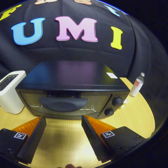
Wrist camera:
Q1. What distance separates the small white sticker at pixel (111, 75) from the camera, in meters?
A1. Close to 0.260 m.

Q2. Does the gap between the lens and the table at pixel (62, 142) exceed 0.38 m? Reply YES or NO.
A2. NO

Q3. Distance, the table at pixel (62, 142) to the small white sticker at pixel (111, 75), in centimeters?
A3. I'd say 31.4 cm.

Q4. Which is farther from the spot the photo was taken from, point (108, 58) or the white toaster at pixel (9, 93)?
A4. I think point (108, 58).

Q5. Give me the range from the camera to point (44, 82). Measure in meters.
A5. About 0.173 m.

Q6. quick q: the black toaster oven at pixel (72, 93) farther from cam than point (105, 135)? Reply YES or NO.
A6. YES

